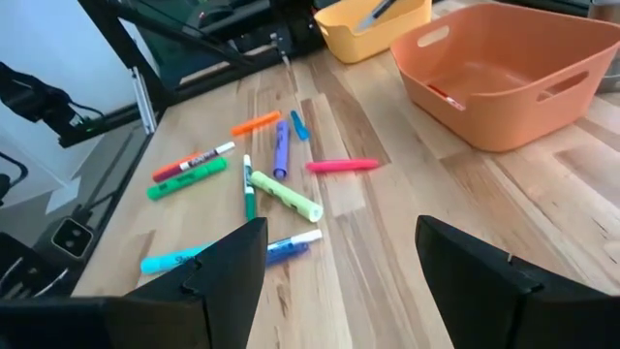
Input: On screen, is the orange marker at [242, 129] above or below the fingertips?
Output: above
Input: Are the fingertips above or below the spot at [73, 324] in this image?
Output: above
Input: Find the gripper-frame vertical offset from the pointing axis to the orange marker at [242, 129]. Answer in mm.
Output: down by 58 millimetres
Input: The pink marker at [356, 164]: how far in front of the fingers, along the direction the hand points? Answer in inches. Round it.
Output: roughly 10 inches
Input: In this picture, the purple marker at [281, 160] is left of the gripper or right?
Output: left
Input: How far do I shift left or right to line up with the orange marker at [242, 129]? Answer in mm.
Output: left by 134 millimetres
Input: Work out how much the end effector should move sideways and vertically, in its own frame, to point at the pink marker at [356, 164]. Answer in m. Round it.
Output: right by 0.03 metres, down by 0.06 metres
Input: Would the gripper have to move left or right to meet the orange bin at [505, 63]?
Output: right
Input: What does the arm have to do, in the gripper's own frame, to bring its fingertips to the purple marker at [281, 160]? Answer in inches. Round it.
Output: left by 2 inches, down by 3 inches, forward by 11 inches
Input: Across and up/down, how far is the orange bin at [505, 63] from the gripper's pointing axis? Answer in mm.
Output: right by 236 millimetres, up by 49 millimetres
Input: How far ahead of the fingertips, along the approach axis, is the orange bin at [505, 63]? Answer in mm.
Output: roughly 337 millimetres
